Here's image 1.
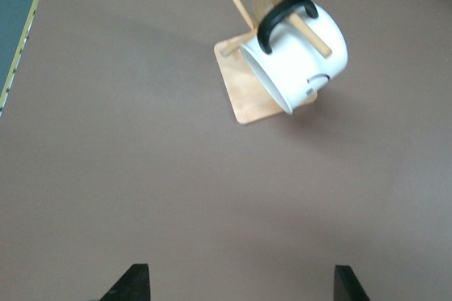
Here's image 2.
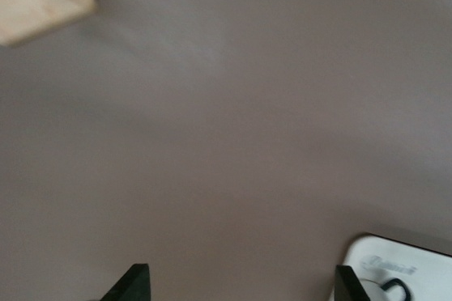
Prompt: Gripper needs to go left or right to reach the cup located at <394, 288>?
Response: right

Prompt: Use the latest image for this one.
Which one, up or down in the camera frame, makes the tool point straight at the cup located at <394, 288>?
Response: down

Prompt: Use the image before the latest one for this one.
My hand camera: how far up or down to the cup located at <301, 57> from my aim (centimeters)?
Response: 15.5 centimetres up

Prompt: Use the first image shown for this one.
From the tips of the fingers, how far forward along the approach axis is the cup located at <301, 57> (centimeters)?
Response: 16.7 centimetres

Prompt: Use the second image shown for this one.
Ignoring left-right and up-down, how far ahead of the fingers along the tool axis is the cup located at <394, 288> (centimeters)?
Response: 33.7 centimetres

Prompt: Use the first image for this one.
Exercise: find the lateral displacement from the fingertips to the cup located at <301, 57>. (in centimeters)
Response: 5.0 centimetres to the right

